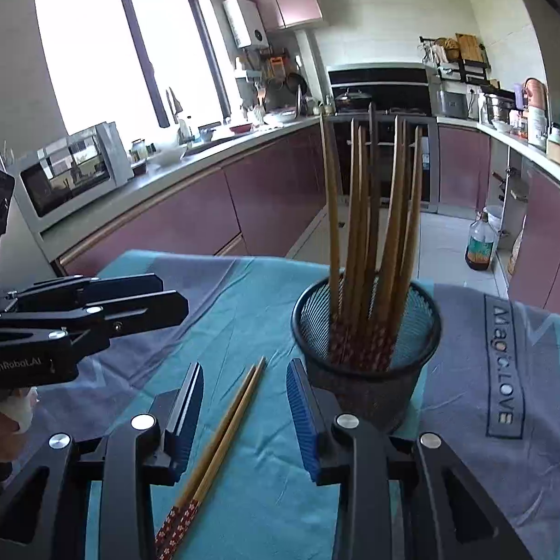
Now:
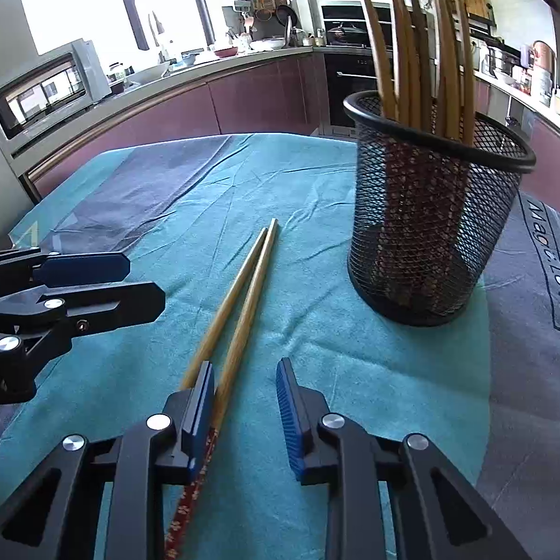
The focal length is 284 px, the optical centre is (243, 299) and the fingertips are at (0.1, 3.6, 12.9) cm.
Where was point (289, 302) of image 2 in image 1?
[263, 426]
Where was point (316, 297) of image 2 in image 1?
[283, 423]
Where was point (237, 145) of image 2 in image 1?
[240, 272]
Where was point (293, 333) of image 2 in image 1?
[263, 449]
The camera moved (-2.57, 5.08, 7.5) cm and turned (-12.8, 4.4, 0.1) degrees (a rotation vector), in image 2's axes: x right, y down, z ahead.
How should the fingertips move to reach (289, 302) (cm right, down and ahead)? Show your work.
In image 1: (263, 426)
Lens distortion: too large to triangulate
Depth by eye ≈ 15.1 cm
Right of the camera = (x - centre x) × depth / focal length = (289 - 243) × 15.1 / 284 = 2.4 cm
Down from the camera = (y - centre y) × depth / focal length = (302 - 299) × 15.1 / 284 = 0.2 cm
Offset = (right, down, depth) - fingertips = (2.4, 0.2, 15.1) - (0.1, 3.6, 12.9) = (2.3, -3.4, 2.2) cm
Is that point where the fingertips would close? no
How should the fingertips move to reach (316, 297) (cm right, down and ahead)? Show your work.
In image 1: (283, 423)
Lens distortion: small
Corrected for the turn = (283, 423) rotated by (12.8, -4.4, -0.1) degrees = (259, 352)
Parallax in x = 259 - 316 = -57 px
Pixels from centre = 259 - 243 = 16 px
Depth = (focal length × move right - pixels from centre × move ahead) / parallax = (284 × (-2.57) - 16 × 7.5) / (-57) = (-729.88 - 120) / (-57) = -849.88 / (-57) = 14.9 cm
Right of the camera = (x - centre x) × depth / focal length = (316 - 243) × 14.9 / 284 = 3.8 cm
Down from the camera = (y - centre y) × depth / focal length = (297 - 299) × 14.9 / 284 = -0.1 cm
Offset = (right, down, depth) - fingertips = (3.8, -0.1, 14.9) - (0.1, 3.6, 12.9) = (3.7, -3.7, 2.0) cm
Is that point where the fingertips would close? no
